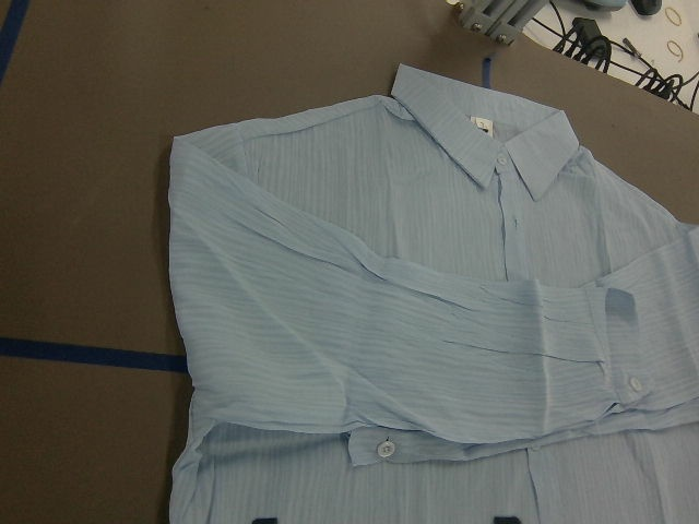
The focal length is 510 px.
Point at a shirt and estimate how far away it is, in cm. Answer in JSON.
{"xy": [454, 210], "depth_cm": 44.7}
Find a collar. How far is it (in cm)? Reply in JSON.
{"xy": [442, 103], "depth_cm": 48.2}
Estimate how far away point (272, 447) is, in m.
0.317
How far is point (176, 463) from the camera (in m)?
0.289
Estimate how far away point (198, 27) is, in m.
0.398
